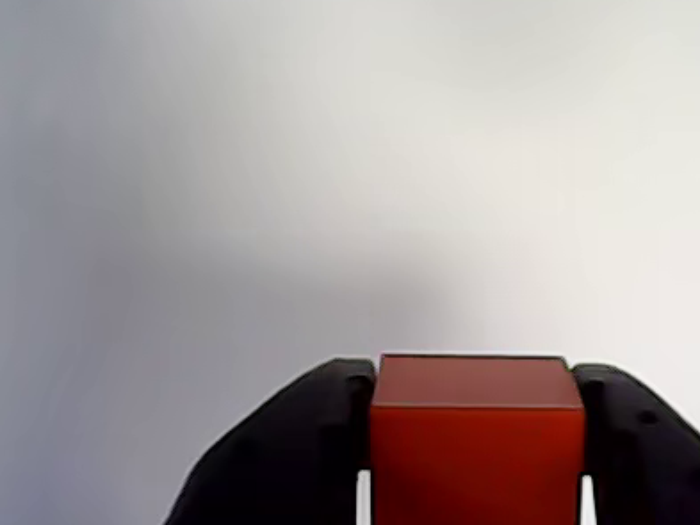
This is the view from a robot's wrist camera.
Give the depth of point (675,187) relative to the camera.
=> From the viewpoint of this photo, point (675,187) is 5.6 inches away.
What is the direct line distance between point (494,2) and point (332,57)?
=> Straight-line distance, point (494,2) to point (332,57): 1.0 inches.
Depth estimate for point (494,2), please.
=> Along the camera's viewing axis, point (494,2) is 5.6 inches out.
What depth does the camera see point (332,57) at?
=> The depth at point (332,57) is 5.9 inches.
